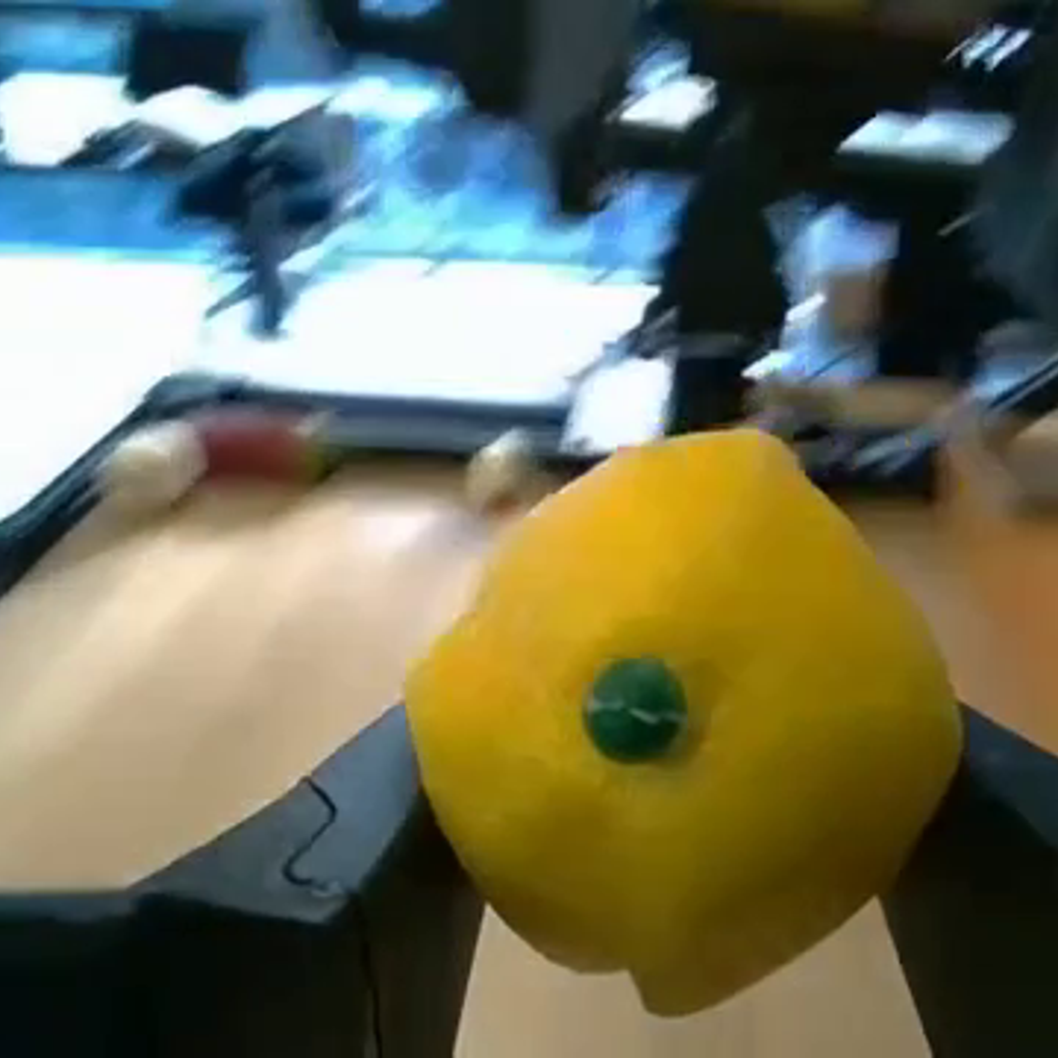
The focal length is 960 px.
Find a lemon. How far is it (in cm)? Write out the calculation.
Position in the image: (683, 715)
Edges: (474, 874), (882, 572)
Size in the image = sqrt((882 - 474)^2 + (874 - 572)^2) = 508 px
Real size: about 3.8 cm
Distance = focal length * real size / size in the image = 960 * 3.8 / 508 = 7.2 cm
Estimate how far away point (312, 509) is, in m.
0.566
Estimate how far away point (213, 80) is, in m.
2.074
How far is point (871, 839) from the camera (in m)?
0.071
